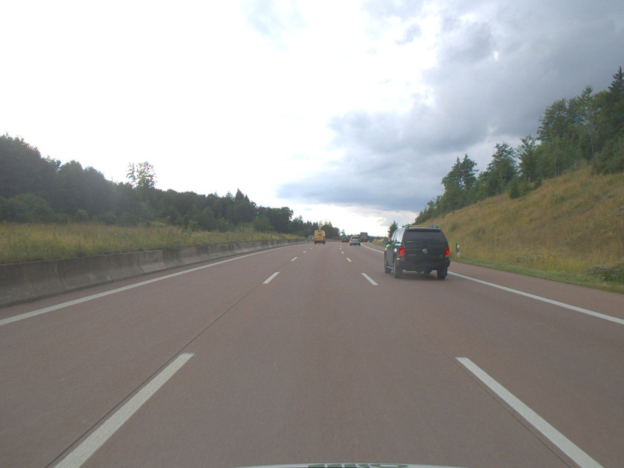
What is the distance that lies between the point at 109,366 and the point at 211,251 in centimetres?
3030

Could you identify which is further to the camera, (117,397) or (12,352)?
(12,352)

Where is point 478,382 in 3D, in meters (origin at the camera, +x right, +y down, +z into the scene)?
(1.74, 1.48, 6.55)

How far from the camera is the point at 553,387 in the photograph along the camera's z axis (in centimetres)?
638

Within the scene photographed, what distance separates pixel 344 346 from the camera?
8.65 meters

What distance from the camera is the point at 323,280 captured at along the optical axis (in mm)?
21249

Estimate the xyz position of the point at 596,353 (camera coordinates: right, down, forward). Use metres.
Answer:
(3.77, 1.51, 8.28)

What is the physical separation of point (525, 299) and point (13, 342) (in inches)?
448

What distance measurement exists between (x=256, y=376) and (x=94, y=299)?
8712mm

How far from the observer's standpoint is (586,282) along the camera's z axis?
67.7 ft

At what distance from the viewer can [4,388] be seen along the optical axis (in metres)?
6.27

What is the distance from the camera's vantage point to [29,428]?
16.2 ft

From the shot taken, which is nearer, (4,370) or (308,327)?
(4,370)

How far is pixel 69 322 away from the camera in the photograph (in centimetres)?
1079

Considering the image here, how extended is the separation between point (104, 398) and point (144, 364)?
1.51m

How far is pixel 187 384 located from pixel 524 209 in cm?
5685

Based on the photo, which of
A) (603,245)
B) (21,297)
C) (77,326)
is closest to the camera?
(77,326)

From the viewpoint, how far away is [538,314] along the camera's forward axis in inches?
484

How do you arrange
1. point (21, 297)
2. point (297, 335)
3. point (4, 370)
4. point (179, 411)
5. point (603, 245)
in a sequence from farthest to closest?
point (603, 245) → point (21, 297) → point (297, 335) → point (4, 370) → point (179, 411)

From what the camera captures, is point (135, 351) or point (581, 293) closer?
point (135, 351)

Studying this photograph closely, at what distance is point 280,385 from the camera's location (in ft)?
20.9

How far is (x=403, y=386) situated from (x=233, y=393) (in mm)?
1717

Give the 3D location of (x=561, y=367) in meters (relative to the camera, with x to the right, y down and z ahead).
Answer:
(2.92, 1.50, 7.35)
